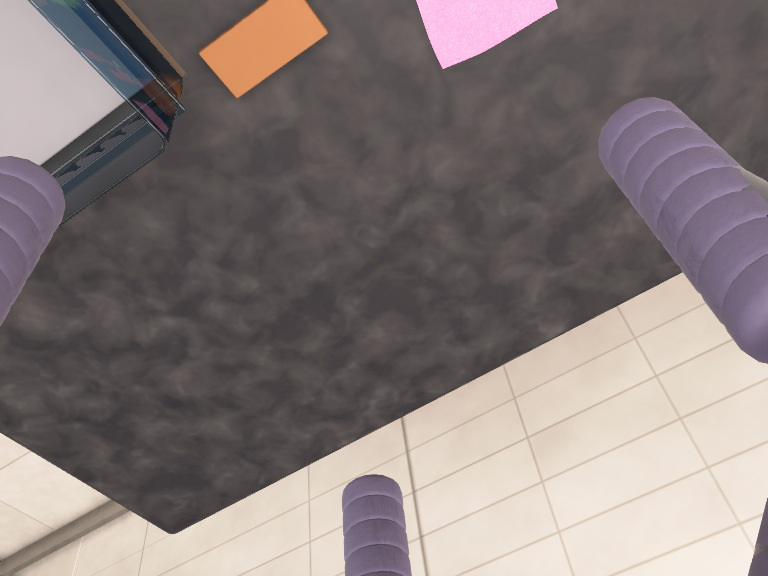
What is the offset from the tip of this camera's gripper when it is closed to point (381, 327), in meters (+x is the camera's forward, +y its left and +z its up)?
(0.688, -0.003, -0.043)

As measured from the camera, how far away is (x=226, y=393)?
33.80 inches

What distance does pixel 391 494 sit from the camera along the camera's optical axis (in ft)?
0.517

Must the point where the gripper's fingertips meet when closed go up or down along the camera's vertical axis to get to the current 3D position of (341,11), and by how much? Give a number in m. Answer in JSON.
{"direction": "up", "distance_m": 0.235}

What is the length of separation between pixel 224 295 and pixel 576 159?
1.294ft

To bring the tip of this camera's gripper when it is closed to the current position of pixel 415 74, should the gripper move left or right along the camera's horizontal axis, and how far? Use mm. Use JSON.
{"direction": "right", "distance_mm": 35}

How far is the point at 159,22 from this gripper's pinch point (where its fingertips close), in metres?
0.538

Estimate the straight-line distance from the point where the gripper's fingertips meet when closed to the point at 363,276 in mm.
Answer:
640

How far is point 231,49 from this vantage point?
0.597 meters

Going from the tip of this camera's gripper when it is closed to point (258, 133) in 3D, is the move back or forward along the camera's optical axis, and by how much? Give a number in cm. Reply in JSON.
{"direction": "forward", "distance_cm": 52.5}

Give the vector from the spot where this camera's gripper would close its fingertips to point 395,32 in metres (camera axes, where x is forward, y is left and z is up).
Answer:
(0.480, -0.016, 0.223)

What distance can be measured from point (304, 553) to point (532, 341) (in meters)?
0.981

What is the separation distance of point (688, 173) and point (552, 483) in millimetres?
1354

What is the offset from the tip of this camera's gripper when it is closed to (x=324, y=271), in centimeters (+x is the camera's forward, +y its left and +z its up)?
(63.0, 5.8, 2.0)

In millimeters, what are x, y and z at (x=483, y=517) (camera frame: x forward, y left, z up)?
(1395, -196, -452)

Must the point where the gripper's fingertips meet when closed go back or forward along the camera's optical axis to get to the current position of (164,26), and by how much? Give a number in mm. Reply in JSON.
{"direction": "forward", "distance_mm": 458}

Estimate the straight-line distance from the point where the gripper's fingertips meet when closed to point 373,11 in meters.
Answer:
0.524

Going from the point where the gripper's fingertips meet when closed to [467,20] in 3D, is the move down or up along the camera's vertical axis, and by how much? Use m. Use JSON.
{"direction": "up", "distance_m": 0.233}

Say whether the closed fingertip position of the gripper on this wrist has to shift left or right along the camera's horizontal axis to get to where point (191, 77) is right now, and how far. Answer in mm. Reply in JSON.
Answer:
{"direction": "left", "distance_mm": 161}

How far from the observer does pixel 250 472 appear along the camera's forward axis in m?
0.955
